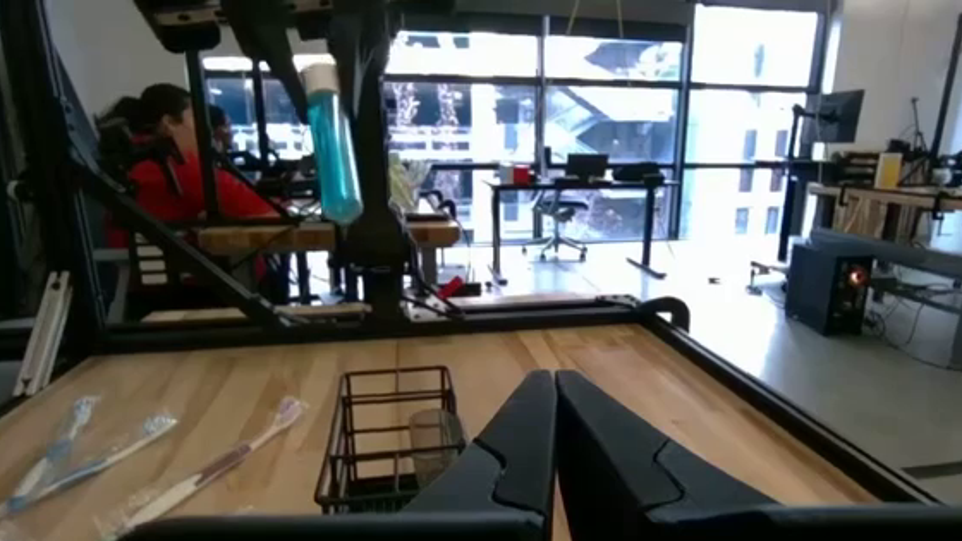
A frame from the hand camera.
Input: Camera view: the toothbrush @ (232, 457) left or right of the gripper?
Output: left
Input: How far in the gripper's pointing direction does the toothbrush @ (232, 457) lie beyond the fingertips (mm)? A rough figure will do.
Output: 290 millimetres
